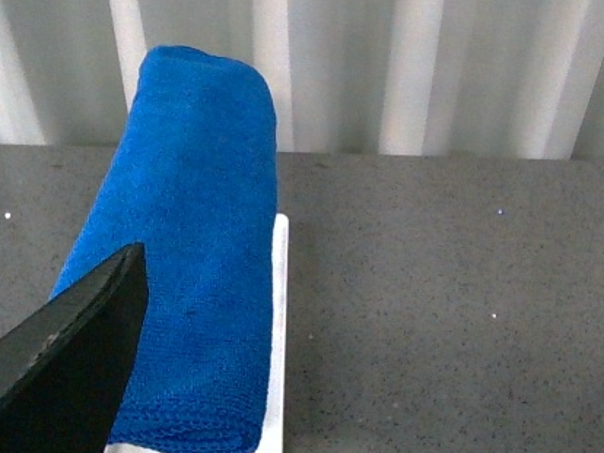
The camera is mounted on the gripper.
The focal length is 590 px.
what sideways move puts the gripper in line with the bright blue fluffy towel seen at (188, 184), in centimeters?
left 8.6

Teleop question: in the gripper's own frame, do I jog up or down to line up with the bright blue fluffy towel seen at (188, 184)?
down

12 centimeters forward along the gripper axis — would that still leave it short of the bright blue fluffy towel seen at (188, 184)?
yes

